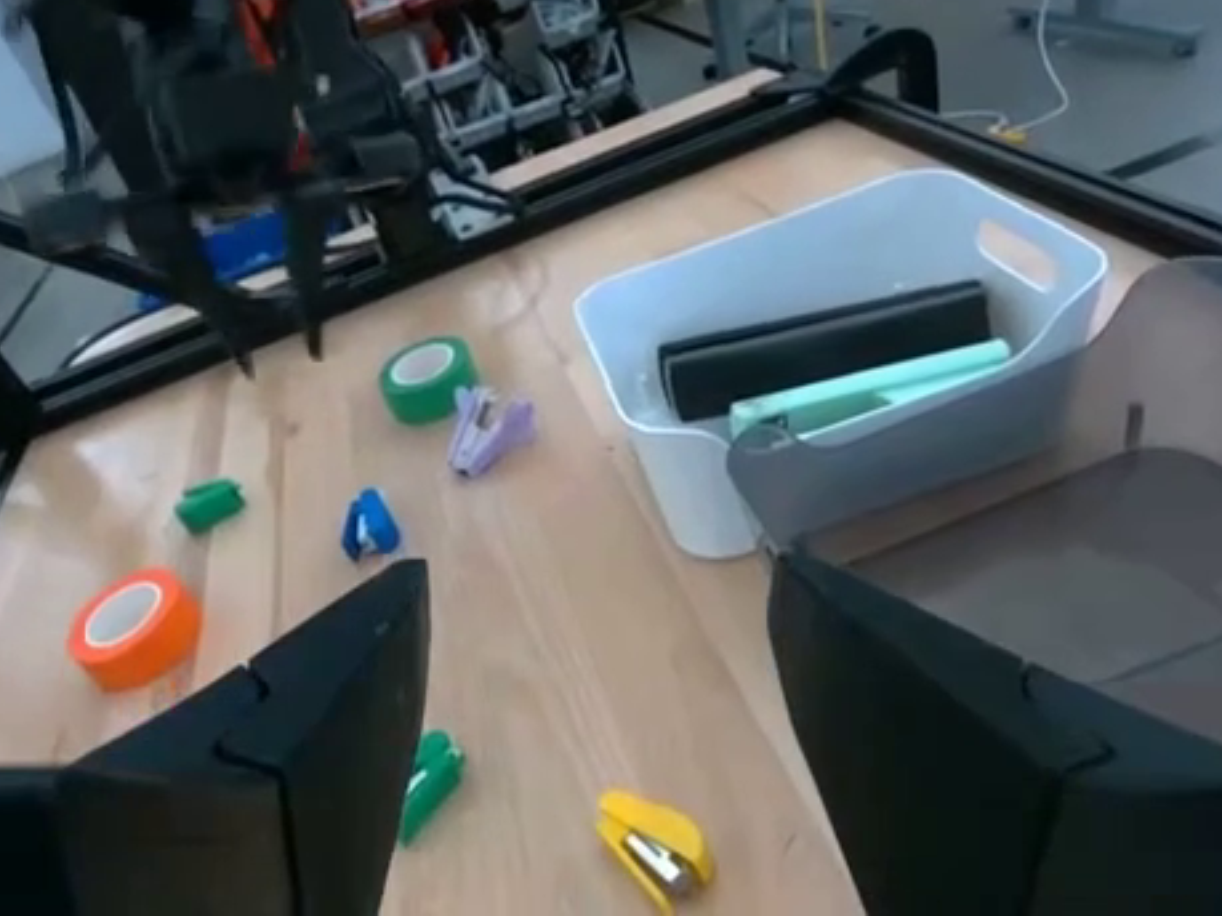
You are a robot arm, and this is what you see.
the purple stapler remover how wide
Answer: 4.3 centimetres
Guess how far the purple stapler remover is from the lens.
Answer: 47.9 centimetres
Range to the small yellow stapler located at (650, 845)?
Answer: 27.2 centimetres
How far does the black stapler located at (823, 347) lie from the point of view of this shot?
Answer: 39.7 centimetres
